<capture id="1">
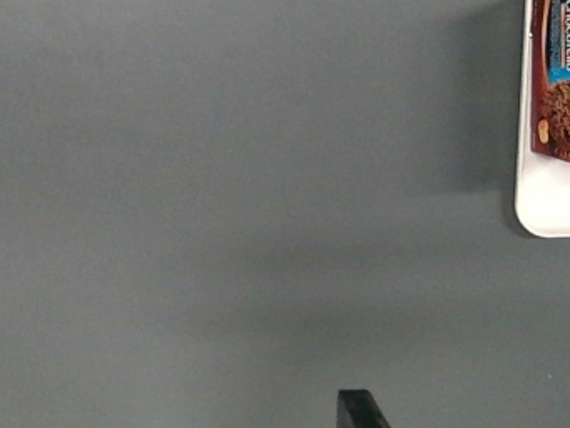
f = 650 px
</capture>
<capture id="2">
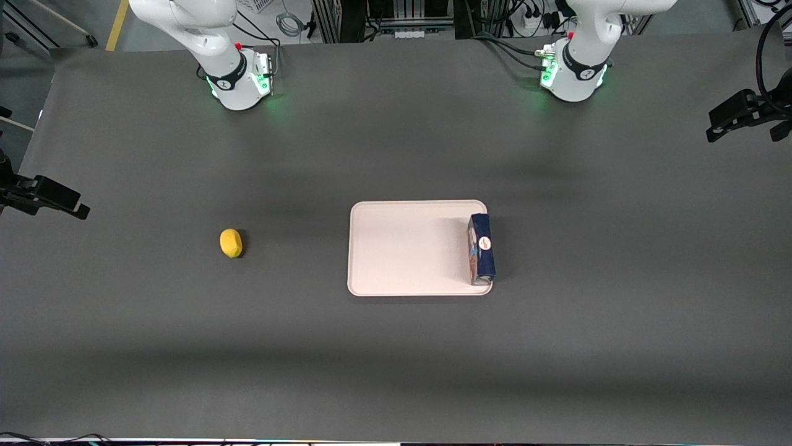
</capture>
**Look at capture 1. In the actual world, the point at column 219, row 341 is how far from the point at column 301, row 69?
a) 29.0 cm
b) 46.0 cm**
a)

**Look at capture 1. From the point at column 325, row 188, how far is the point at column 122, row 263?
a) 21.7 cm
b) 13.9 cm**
a)

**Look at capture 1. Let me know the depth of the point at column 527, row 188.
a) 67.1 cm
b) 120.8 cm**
a)

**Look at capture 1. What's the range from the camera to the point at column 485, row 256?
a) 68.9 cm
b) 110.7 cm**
a)

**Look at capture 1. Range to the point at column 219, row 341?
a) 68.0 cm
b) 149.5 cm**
a)

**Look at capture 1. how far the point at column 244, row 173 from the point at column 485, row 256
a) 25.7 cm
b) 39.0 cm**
a)

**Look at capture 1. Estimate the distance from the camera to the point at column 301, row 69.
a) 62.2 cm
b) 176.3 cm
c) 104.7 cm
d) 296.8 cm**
a)

